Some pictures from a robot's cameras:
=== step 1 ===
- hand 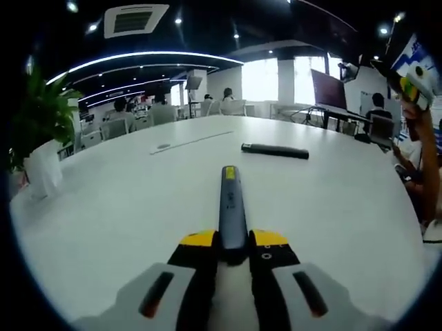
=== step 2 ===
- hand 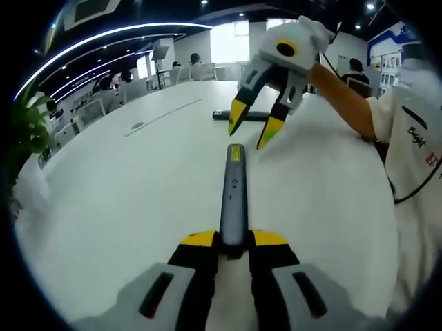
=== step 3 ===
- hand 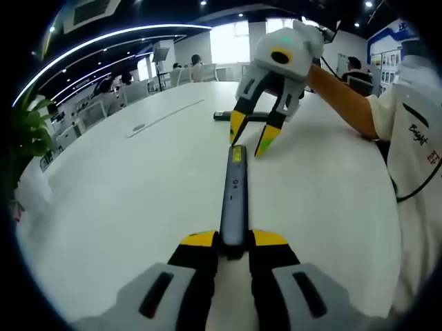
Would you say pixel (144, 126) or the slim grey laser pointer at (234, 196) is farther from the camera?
pixel (144, 126)
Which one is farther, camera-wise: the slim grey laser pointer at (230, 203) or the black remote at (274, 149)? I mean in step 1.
the black remote
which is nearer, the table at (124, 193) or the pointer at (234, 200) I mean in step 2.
the pointer
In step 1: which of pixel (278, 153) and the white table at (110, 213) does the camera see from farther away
pixel (278, 153)
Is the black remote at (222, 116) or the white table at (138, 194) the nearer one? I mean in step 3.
the white table
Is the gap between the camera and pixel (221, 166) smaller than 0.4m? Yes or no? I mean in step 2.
yes
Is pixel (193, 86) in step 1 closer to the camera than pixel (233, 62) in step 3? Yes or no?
yes
